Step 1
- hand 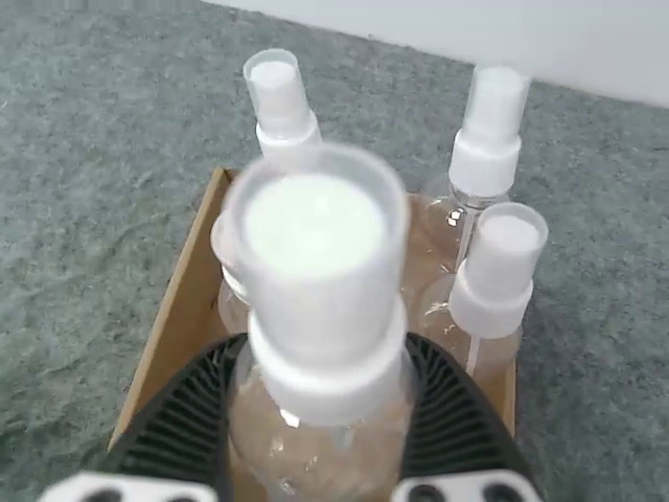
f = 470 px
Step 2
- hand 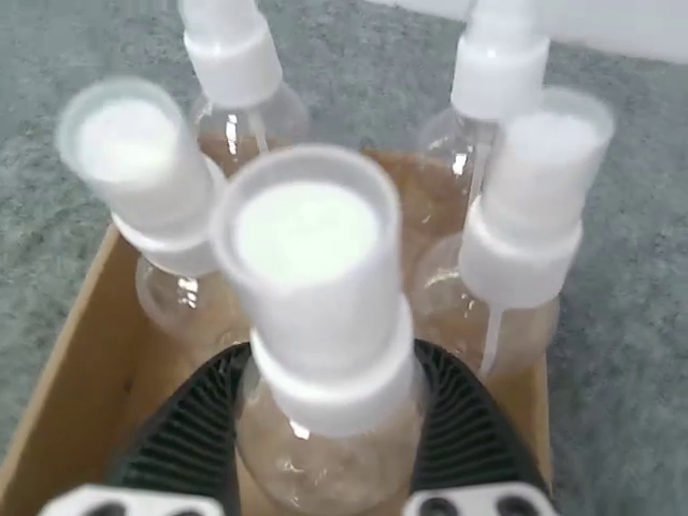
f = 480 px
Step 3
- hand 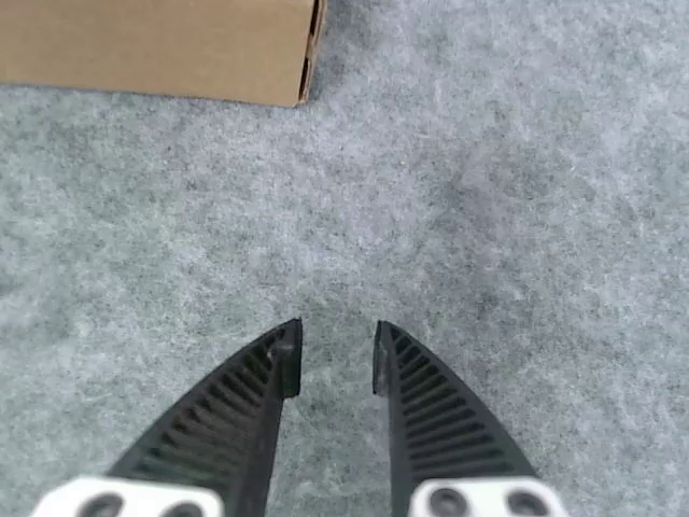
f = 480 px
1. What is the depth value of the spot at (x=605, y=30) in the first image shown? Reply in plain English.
Measured from the camera, the spot at (x=605, y=30) in the first image shown is 13.4 inches away.
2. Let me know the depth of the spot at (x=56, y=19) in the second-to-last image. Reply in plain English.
Relative to the camera, the spot at (x=56, y=19) in the second-to-last image sits at a depth of 12.8 inches.
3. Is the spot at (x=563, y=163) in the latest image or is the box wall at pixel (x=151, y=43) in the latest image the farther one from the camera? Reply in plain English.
From the camera's viewpoint, the farther of the spot at (x=563, y=163) in the latest image and the box wall at pixel (x=151, y=43) in the latest image is the spot at (x=563, y=163) in the latest image.
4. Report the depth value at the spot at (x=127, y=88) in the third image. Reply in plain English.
In camera coordinates, the spot at (x=127, y=88) in the third image has a depth of 6.0 inches.
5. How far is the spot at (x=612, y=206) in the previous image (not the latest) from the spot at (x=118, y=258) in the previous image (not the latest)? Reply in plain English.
Measured in 3D, the distance from the spot at (x=612, y=206) in the previous image (not the latest) to the spot at (x=118, y=258) in the previous image (not the latest) is 9.6 inches.
